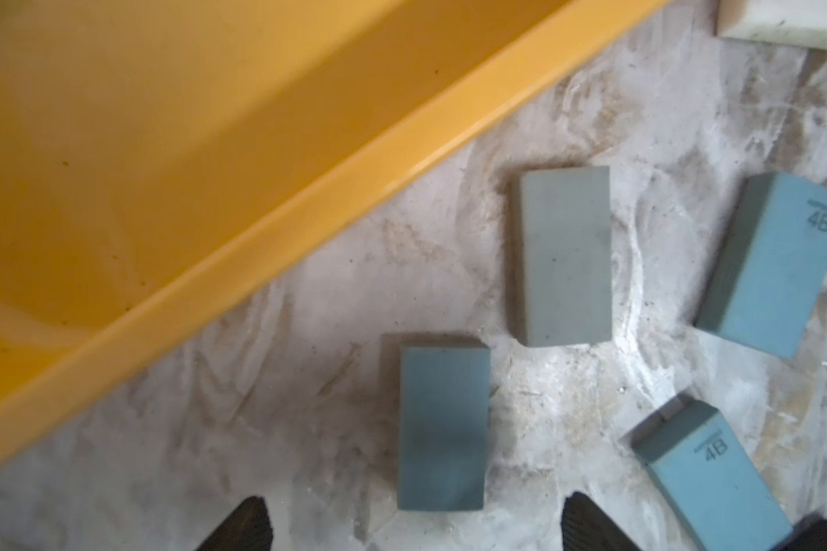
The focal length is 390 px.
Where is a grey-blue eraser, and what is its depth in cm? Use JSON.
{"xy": [444, 374], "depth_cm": 10.6}
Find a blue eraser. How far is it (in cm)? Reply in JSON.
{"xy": [790, 216], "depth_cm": 10.5}
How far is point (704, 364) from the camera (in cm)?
11.8
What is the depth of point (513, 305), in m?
0.114
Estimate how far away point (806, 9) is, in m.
0.100
